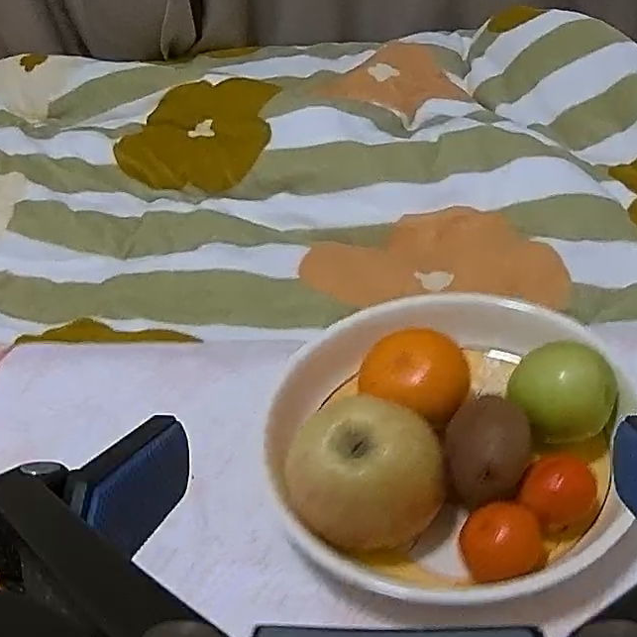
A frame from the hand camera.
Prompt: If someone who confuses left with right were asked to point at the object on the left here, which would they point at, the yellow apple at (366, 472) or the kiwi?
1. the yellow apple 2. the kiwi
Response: 2.

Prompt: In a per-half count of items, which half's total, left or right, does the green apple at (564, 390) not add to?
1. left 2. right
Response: 1.

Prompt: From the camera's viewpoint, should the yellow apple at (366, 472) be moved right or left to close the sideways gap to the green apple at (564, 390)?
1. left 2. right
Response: 2.

